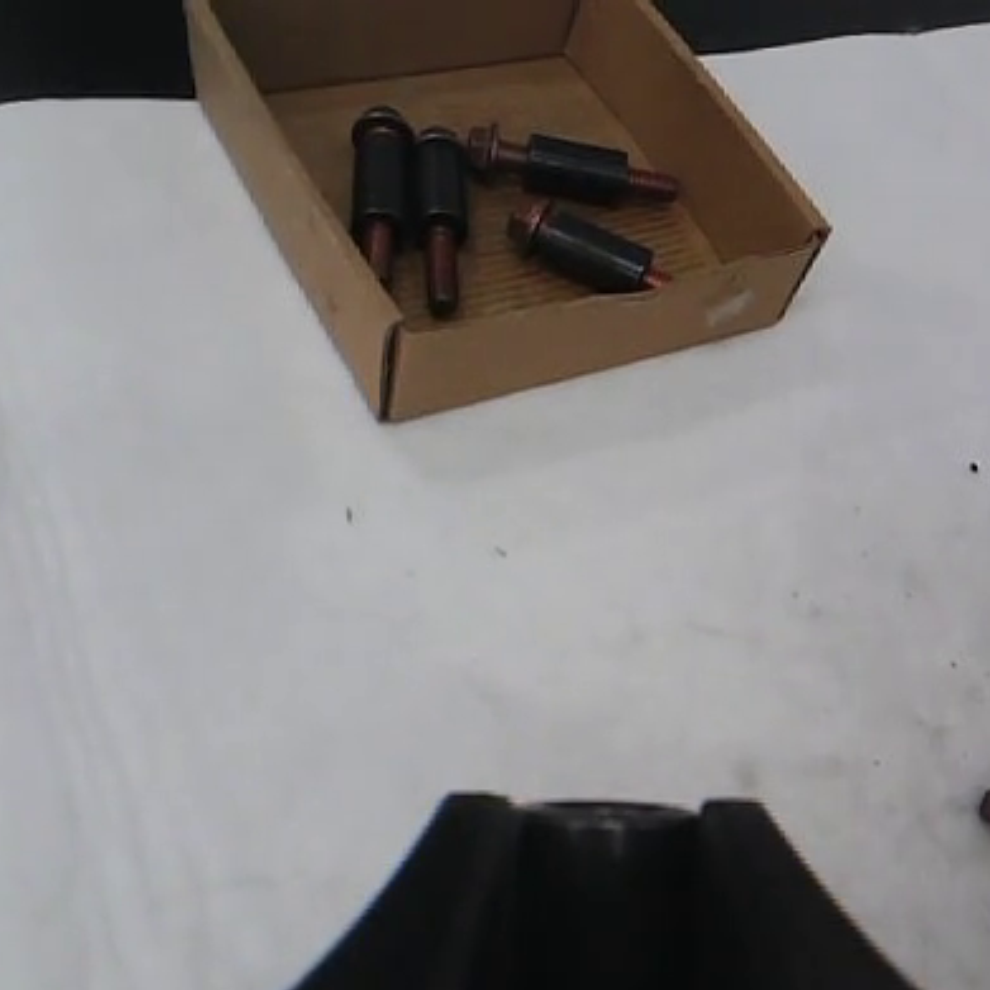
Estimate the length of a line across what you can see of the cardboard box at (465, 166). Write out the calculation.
Physical size ≈ 15.9 cm
Opposite edges: (267, 217), (729, 100)
Apparent size = √((729 - 267)² + (217 - 100)²) = 477 px
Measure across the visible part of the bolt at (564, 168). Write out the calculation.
Physical size ≈ 7.4 cm
Opposite edges: (469, 149), (678, 191)
Apparent size = √((678 - 469)² + (191 - 149)²) = 213 px
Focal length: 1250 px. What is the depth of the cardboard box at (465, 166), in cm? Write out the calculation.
Depth = focal length × physical size / apparent size = 1250 × 15.9 / 477 = 41.7 cm
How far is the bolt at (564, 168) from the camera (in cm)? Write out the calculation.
Depth = focal length × physical size / apparent size = 1250 × 7.4 / 213 = 43.4 cm
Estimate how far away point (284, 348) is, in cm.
37.0
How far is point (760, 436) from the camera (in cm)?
39.4
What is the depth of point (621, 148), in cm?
46.1
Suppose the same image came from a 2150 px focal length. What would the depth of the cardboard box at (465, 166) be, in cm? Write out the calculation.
Depth = focal length × physical size / apparent size = 2150 × 15.9 / 477 = 71.7 cm
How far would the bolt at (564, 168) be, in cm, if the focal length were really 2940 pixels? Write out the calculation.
Depth = focal length × physical size / apparent size = 2940 × 7.4 / 213 = 102.1 cm
